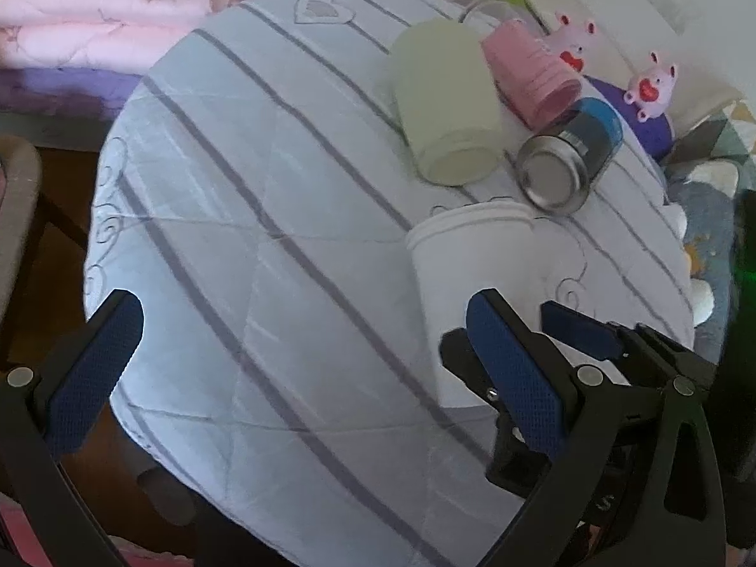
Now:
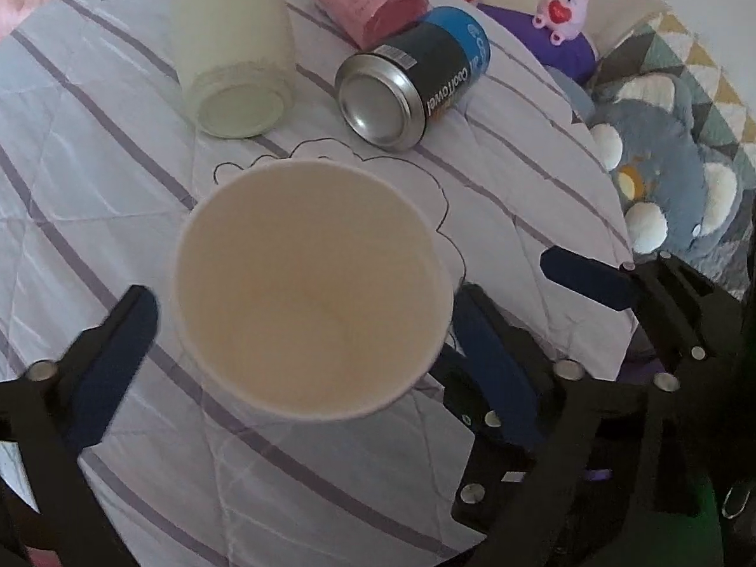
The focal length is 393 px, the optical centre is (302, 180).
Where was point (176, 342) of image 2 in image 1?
[410, 352]
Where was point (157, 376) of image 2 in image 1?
[391, 379]
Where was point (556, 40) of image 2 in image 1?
[642, 117]
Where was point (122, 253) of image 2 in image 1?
[363, 273]
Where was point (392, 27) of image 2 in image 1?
[557, 110]
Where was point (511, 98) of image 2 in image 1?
[624, 179]
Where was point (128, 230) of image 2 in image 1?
[366, 253]
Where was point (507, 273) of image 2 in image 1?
[617, 319]
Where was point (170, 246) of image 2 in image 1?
[403, 271]
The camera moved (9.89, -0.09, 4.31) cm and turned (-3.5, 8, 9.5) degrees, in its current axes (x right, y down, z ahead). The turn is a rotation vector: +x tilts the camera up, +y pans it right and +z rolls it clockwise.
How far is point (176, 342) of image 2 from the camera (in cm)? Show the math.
Match in image 1: (410, 352)
Lens distortion: too large to triangulate
Depth by eye ≈ 15.7 cm
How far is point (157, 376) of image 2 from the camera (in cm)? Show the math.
Match in image 1: (391, 379)
Lens distortion: too large to triangulate
Depth by eye ≈ 14.6 cm
